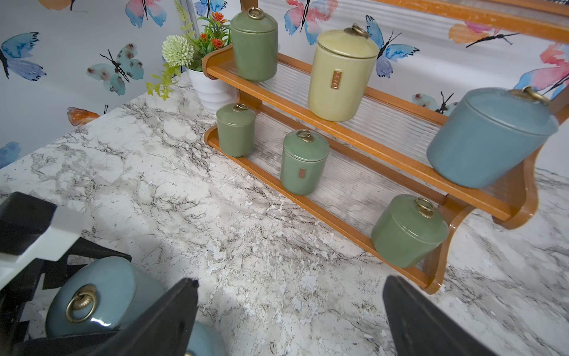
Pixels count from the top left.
- the cream-yellow canister at <346, 49> L/R: Right
- tool tip to the pale blue canister at <500, 122>: 22.8 cm
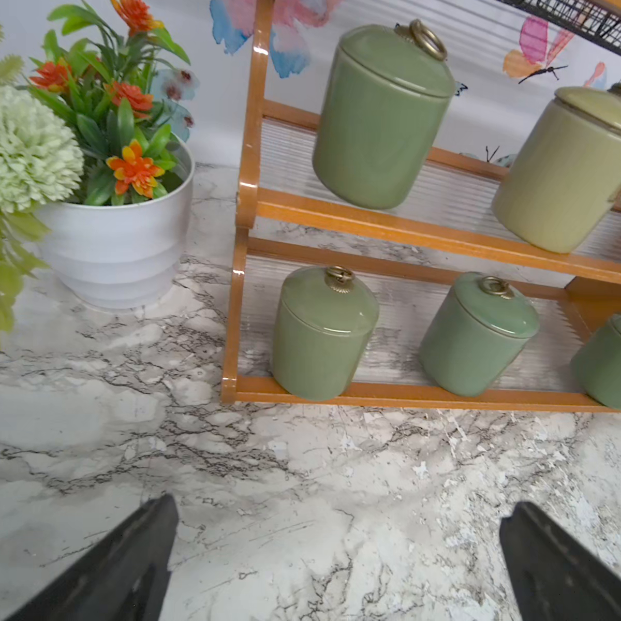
- the sage green canister at <391, 83> L/R: Right
- tool tip to the cream-yellow canister at <591, 143>: 26.1 cm
